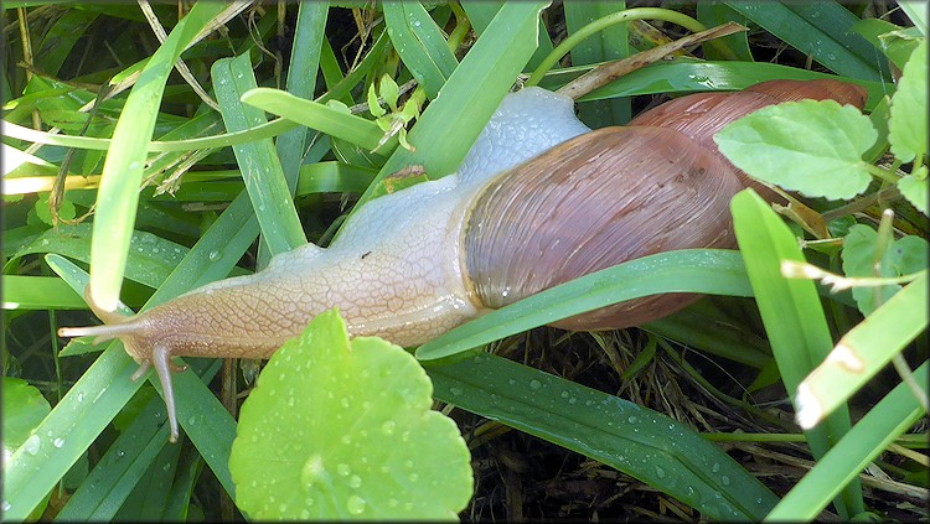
**Find the distance between the plant stem located at (608, 24) and the camera.**
7.2 inches

**Which is nearer to the camera, would you say: the round green leaf located at (802, 148) or the spot at (190, 66)?**
The round green leaf located at (802, 148)

**Can you see whether the green grass blade located at (600, 294) or the spot at (682, 356) is farther from the camera?**
The spot at (682, 356)

**Distance of the spot at (566, 157) from the lens?**
6.8 inches

